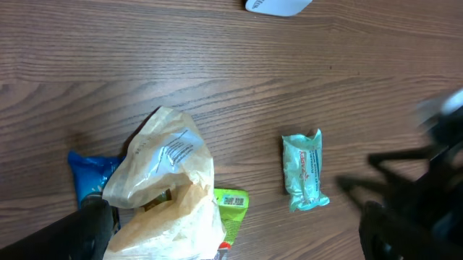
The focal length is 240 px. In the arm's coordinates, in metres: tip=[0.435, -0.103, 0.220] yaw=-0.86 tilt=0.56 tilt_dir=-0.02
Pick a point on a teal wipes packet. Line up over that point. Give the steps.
Teal wipes packet: pixel (301, 145)
Where the gripper would land: (171, 156)
Gap right in the image ≈ 0.196 m
Gap up in the image ≈ 0.000 m
Image right, in the arm's axes = (cos(yaw), sin(yaw)) = (cos(-0.86), sin(-0.86)) = (0.652, -0.758)
Image up, in the arm's axes = (-sin(yaw), cos(yaw)) = (0.758, 0.652)
Move = gap right * image right + gap up * image up = 0.196 * (0.652, -0.758) + 0.000 * (0.758, 0.652) = (0.128, -0.149) m
New position = tip + move = (0.435, -0.103) + (0.128, -0.149) = (0.563, -0.252) m
Distance to move = sqrt(0.128^2 + (-0.149)^2) = 0.196 m
Lined up to begin with (within 0.02 m)? 0.196 >= 0.02, so no
